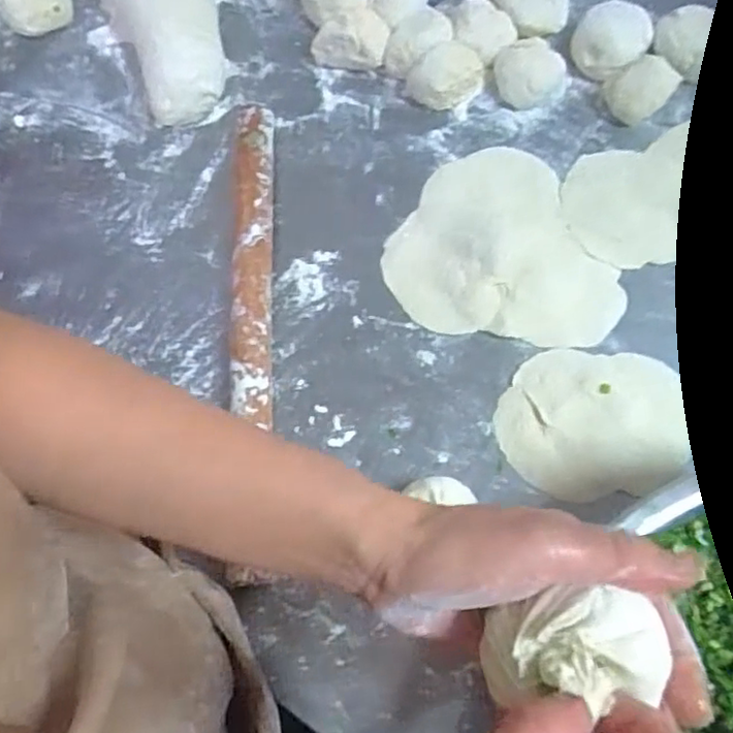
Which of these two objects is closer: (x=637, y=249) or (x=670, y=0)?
(x=637, y=249)

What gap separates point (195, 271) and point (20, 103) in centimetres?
25.3

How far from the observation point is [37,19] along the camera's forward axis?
656mm

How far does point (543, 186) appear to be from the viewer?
0.579 metres

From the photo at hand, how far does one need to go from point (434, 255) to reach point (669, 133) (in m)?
0.250

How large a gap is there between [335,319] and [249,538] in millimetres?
316

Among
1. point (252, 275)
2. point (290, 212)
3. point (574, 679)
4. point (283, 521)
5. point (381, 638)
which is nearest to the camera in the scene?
point (574, 679)

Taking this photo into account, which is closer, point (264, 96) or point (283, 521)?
point (283, 521)

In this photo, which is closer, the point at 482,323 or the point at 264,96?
the point at 482,323

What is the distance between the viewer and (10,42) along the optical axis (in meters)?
0.659

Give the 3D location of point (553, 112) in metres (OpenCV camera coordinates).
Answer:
(0.174, -0.237, 0.612)

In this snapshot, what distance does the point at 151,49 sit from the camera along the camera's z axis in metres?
0.651

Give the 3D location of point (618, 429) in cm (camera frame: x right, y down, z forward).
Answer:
(19.7, 4.9, 51.2)

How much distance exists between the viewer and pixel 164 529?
0.276 meters

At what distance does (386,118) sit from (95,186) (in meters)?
0.277

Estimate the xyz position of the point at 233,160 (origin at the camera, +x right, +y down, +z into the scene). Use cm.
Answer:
(-11.5, -17.8, 56.9)

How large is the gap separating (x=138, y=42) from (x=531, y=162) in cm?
40.4

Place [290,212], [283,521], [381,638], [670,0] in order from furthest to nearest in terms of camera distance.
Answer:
1. [670,0]
2. [290,212]
3. [381,638]
4. [283,521]

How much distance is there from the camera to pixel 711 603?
0.445 metres

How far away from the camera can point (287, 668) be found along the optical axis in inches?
18.90

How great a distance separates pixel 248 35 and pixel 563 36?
30.3 cm

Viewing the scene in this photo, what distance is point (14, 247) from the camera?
1.935 feet

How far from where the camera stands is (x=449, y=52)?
602 mm
